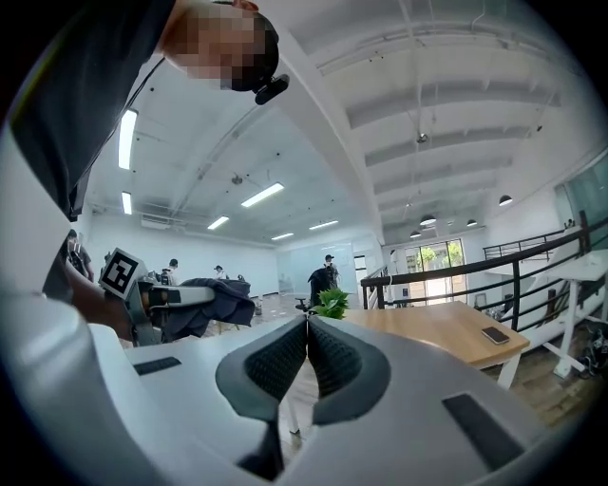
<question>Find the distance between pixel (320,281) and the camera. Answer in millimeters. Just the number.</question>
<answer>2577</answer>
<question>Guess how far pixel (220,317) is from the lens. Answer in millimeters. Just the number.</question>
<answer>207</answer>
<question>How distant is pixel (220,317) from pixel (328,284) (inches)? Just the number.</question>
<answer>100.0</answer>
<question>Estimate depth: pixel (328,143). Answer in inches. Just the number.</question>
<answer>42.3</answer>
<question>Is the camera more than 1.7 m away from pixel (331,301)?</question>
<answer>no</answer>
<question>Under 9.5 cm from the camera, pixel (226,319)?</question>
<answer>no</answer>
